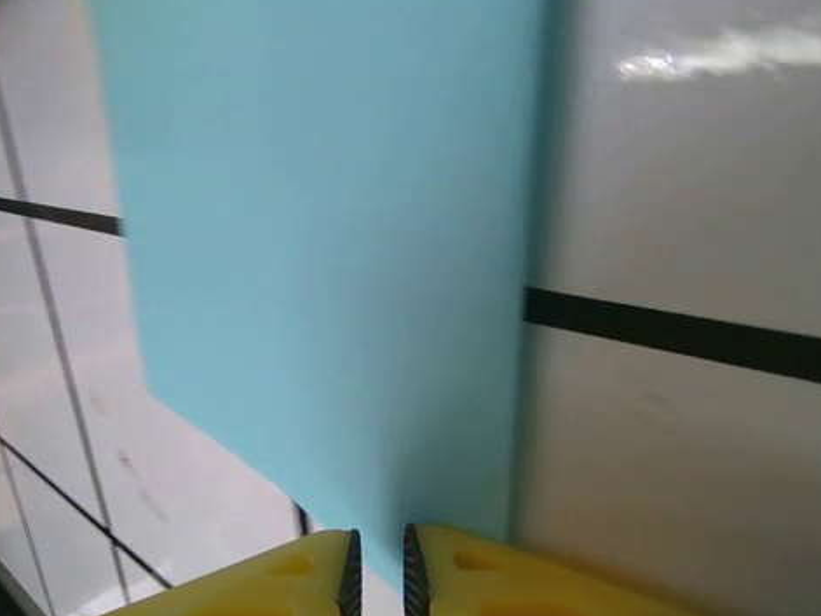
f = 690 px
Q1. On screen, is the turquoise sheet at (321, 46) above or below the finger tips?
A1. above

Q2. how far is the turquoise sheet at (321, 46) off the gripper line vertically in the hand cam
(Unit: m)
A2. 0.063 m up

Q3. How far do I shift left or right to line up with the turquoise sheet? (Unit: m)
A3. 0.008 m left

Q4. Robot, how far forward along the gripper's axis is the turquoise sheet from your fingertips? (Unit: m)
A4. 0.023 m

